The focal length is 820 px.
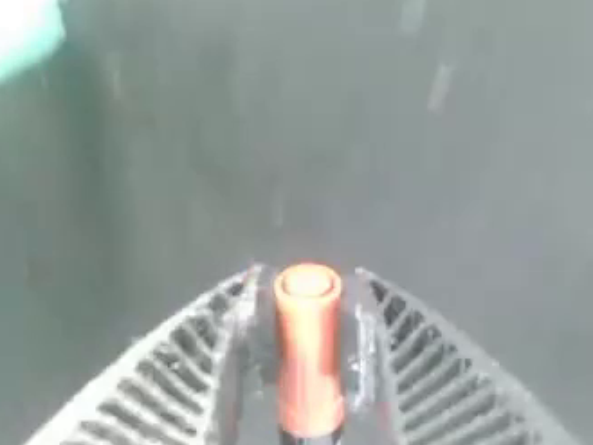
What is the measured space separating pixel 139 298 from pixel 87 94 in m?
0.07

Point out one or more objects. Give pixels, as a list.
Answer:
- pen (307,336)

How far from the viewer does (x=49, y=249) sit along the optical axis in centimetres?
28.5

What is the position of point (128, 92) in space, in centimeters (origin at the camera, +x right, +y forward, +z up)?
(-6.0, 29.9, 4.7)

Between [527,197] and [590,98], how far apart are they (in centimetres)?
5.3

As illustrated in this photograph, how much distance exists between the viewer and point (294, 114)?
1.008 feet

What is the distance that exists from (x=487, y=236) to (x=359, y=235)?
50 mm

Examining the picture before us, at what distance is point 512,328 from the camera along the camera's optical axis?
30.4 cm

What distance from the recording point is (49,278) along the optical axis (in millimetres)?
283

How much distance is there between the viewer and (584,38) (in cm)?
33.3

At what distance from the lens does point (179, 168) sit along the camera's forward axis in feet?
0.97

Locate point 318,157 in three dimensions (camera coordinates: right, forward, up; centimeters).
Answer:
(0.8, 30.6, 2.4)

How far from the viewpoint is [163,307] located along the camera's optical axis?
287mm

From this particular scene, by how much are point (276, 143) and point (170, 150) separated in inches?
1.52

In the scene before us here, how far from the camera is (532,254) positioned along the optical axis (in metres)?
0.31
